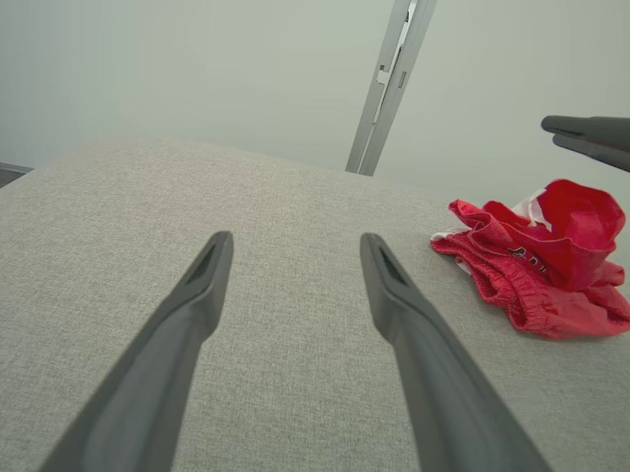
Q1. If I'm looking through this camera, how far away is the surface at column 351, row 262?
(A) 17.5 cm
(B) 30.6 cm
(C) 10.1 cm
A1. (B) 30.6 cm

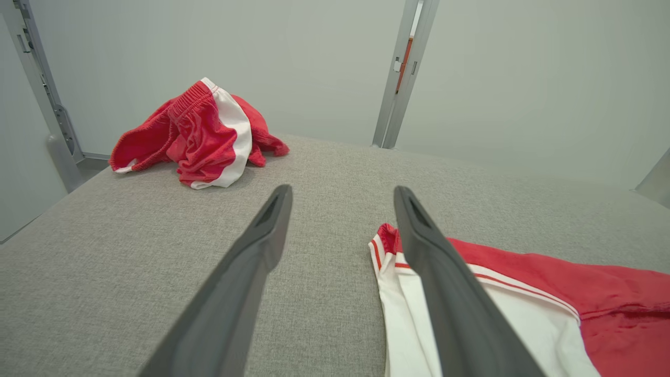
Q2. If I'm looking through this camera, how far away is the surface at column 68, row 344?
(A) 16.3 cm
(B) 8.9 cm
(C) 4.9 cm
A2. (A) 16.3 cm

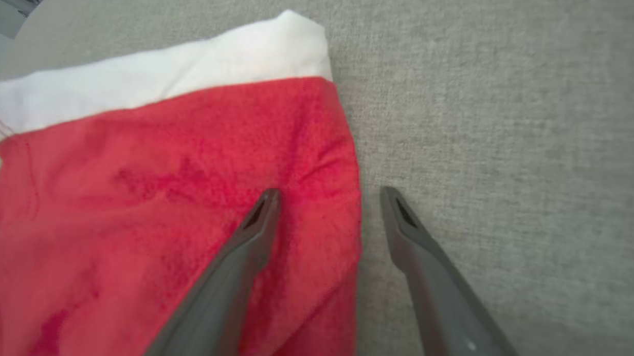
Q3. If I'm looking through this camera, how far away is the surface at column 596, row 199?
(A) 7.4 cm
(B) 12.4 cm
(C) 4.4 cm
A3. (A) 7.4 cm

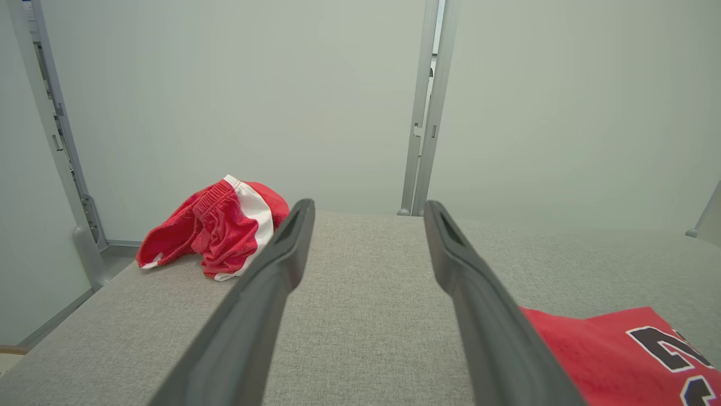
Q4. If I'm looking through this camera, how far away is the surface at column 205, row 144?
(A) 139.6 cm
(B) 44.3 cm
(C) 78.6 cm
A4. (C) 78.6 cm

